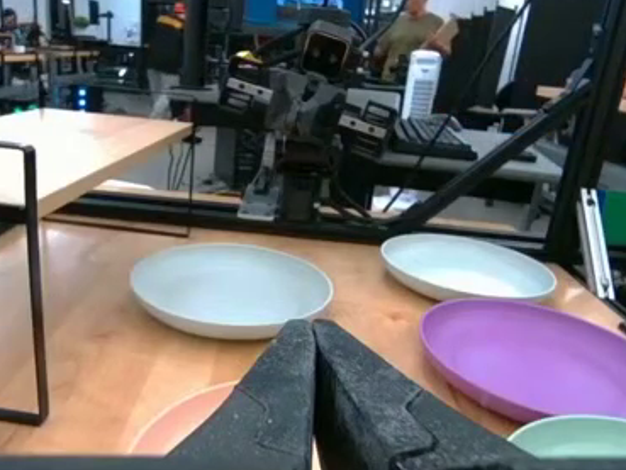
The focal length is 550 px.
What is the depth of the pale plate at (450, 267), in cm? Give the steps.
Physical size ≈ 19.8 cm
Edges: (385, 266), (548, 269)
Apparent size = sqrt((548 - 385)^2 + (269 - 266)^2) = 163 px
Distance from the camera = focal length * physical size / apparent size = 550 * 19.8 / 163 = 66.8 cm
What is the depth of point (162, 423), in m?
0.339
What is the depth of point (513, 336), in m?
0.513
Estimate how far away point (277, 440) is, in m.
0.061
